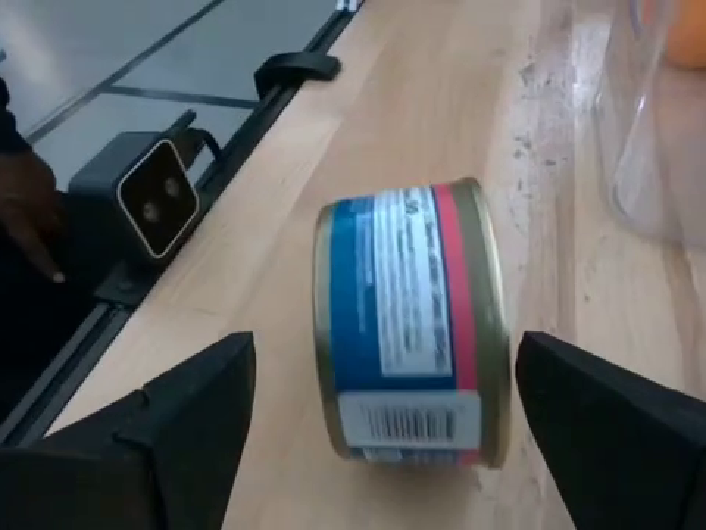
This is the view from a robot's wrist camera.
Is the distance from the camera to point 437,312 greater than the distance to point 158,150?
No.
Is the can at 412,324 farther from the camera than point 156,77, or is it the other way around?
The more distant is point 156,77.
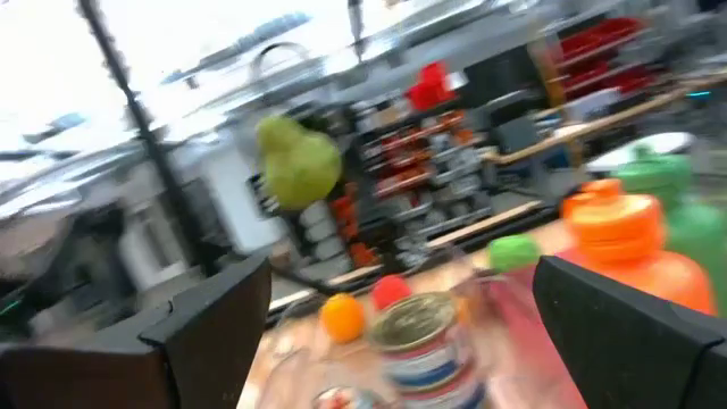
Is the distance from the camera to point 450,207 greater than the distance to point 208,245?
Yes.
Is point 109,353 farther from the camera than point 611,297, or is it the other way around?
The more distant is point 611,297.
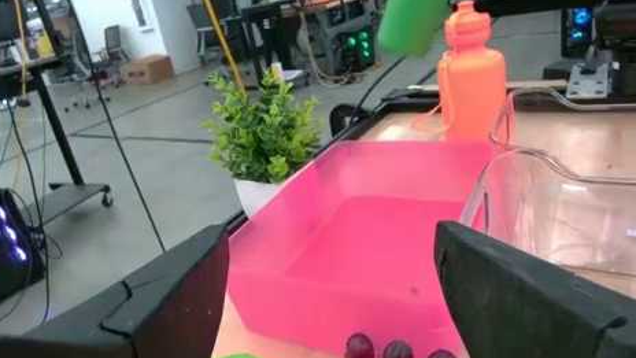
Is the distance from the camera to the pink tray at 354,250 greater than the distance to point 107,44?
No.
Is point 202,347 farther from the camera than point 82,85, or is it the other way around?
The more distant is point 82,85.
